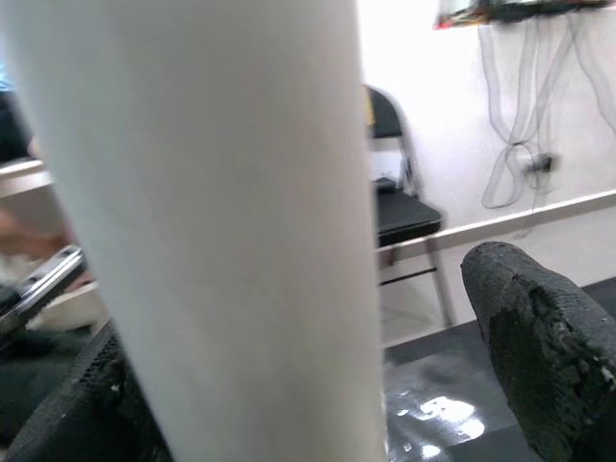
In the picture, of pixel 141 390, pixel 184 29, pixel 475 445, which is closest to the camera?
pixel 184 29

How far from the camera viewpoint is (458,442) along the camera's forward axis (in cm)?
21.2

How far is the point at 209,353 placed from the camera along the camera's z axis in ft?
0.170

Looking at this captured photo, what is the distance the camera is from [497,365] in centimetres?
7.4

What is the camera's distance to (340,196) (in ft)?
0.150

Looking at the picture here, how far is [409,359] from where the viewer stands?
262 millimetres

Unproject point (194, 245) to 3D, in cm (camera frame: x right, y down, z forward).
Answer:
(-1.3, 0.2, 4.5)

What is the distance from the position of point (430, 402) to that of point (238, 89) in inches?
9.49

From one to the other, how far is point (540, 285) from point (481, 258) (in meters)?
0.018

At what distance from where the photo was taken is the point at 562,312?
0.212 feet

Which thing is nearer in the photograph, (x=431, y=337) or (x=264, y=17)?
(x=264, y=17)

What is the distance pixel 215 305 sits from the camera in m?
0.049

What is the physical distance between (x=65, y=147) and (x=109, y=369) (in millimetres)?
36

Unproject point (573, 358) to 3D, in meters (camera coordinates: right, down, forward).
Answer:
(0.040, 0.020, 0.059)

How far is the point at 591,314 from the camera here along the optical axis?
0.063 m

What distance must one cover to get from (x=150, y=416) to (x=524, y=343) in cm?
6.3

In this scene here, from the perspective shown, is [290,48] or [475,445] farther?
[475,445]

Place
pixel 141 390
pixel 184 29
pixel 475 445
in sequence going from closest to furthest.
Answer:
pixel 184 29 < pixel 141 390 < pixel 475 445

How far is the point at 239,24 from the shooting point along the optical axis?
3.7 centimetres

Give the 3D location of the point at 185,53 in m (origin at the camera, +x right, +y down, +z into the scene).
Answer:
(-0.012, -0.017, 0.038)

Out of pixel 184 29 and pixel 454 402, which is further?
pixel 454 402

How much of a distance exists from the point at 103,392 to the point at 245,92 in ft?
0.164

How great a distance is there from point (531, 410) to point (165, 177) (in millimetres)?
69
